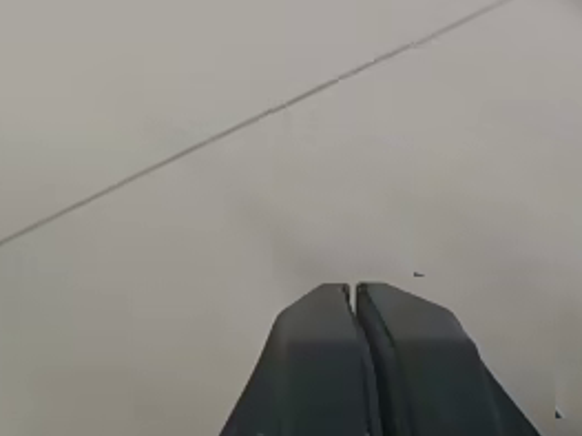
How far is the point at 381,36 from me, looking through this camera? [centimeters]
36.1 centimeters
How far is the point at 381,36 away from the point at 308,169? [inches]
4.4 inches
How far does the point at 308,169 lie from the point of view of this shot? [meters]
0.271 meters
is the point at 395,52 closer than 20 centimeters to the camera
no
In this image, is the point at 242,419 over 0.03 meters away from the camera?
yes
